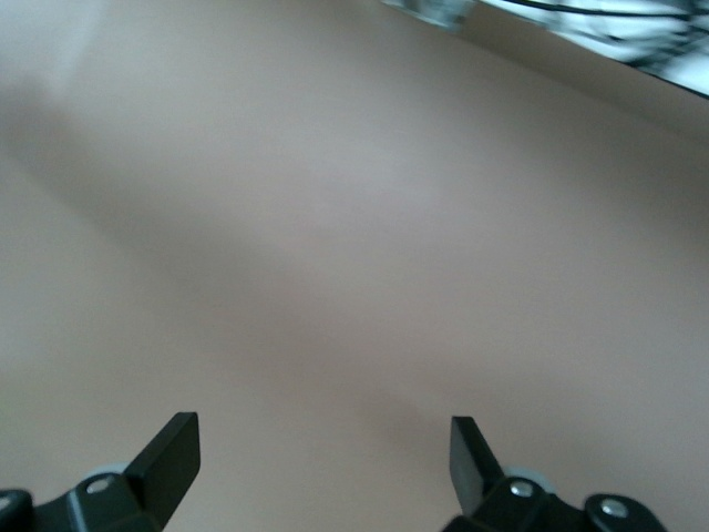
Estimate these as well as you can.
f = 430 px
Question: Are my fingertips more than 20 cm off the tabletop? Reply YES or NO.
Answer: YES

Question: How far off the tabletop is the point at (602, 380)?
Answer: It's 0.0 cm up.

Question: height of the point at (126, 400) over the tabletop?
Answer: Its height is 1.7 cm.

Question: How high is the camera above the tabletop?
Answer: It's 48.2 cm up.

